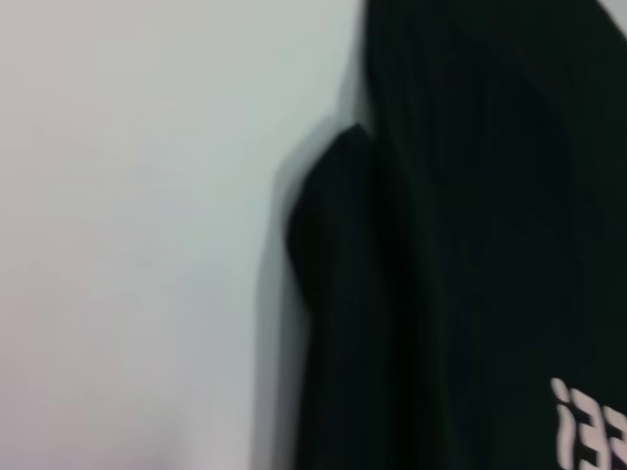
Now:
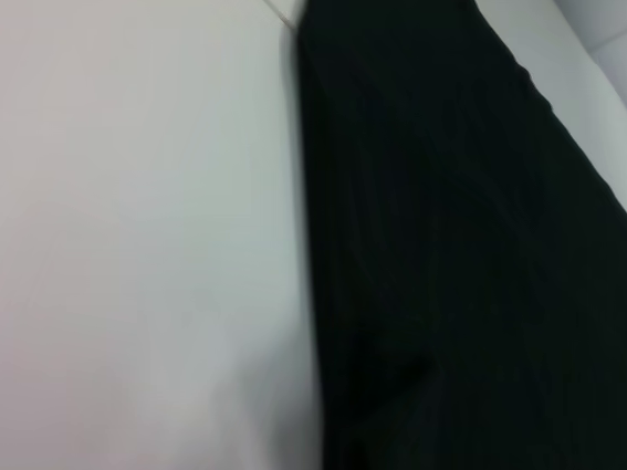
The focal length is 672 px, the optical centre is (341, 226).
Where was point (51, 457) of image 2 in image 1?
[258, 277]
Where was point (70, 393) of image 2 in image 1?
[262, 238]
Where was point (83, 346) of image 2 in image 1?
[265, 208]
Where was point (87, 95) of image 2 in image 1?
[242, 25]
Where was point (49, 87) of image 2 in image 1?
[218, 22]
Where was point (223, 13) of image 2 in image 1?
out of view
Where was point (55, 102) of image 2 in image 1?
[224, 33]
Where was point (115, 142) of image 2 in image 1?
[263, 60]
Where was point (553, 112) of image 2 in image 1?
out of view
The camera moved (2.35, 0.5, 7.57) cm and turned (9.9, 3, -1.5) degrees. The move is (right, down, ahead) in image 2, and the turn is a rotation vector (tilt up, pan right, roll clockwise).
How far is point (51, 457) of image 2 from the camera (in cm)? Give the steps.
Same point in image 1: (258, 277)
Lens distortion: small
With the camera's turn undone = (258, 277) rotated by (-9.9, -3, 1.5) degrees = (216, 395)
Parallax in x = 216 - 51 = 165 px
Pixels from centre = 216 - 341 = -125 px
Depth = (focal length × move right - pixels from centre × move ahead) / parallax = (672 × 2.35 - (-125) × 7.57) / 165 = (1579.2 - (-946.25)) / 165 = 2525.45 / 165 = 15.3 cm
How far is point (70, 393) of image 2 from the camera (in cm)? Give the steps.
Same point in image 1: (262, 238)
Lens distortion: small
With the camera's turn undone = (262, 238) rotated by (-9.9, -3, 1.5) degrees = (222, 354)
Parallax in x = 222 - 70 = 152 px
Pixels from centre = 222 - 341 = -119 px
Depth = (focal length × move right - pixels from centre × move ahead) / parallax = (672 × 2.35 - (-119) × 7.57) / 152 = (1579.2 - (-900.83)) / 152 = 2480.03 / 152 = 16.3 cm
